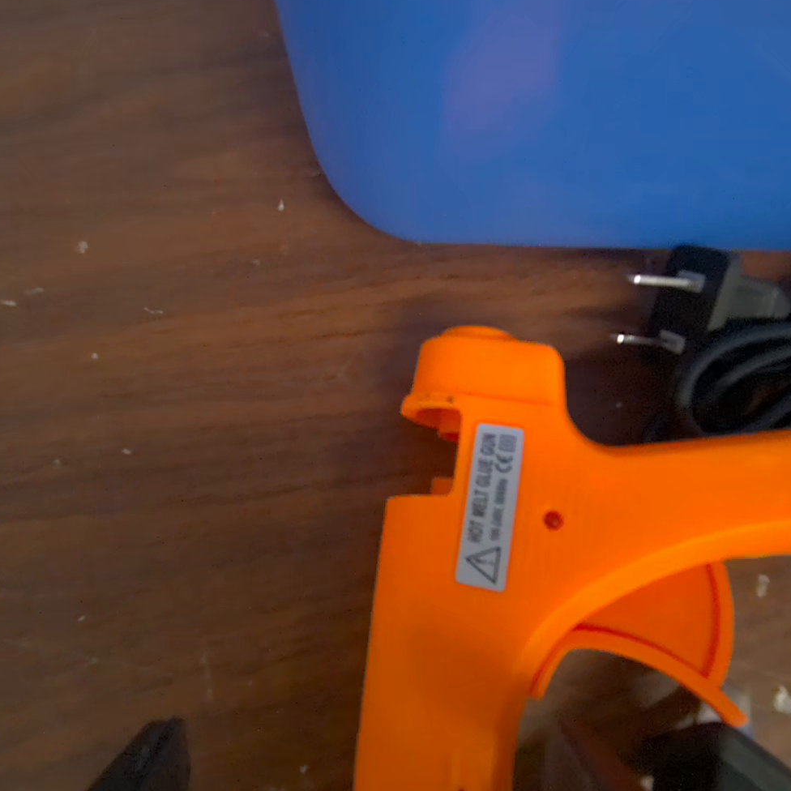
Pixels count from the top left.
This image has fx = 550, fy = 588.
to reach the orange glue gun do the jaws go right?
Yep
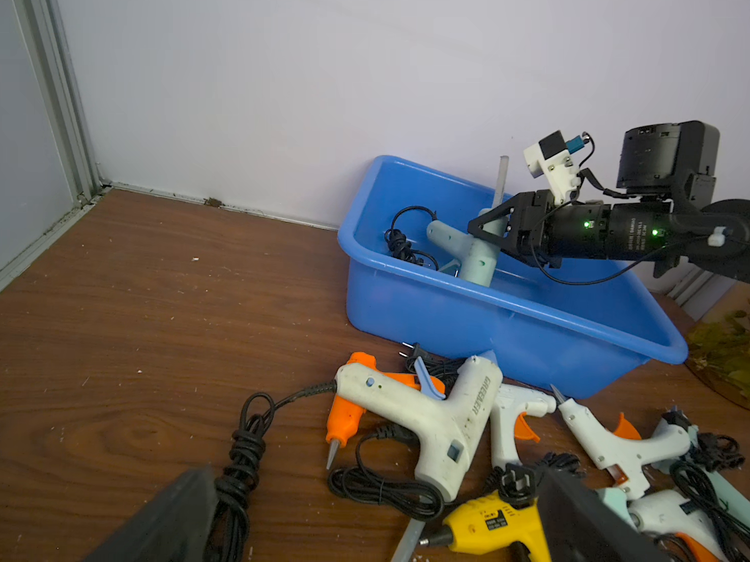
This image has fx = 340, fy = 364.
to reach the orange glue gun at pixel (346, 412) do the jaws go right?
Nope
